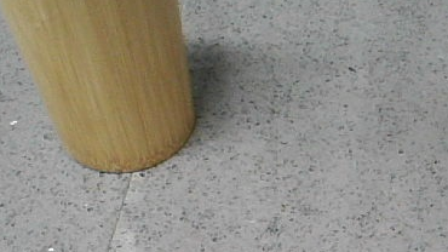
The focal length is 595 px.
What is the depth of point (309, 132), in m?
0.36
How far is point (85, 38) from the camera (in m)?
0.26
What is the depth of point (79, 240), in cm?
31.4
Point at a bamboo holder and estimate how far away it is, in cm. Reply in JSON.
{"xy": [95, 53], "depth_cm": 27.0}
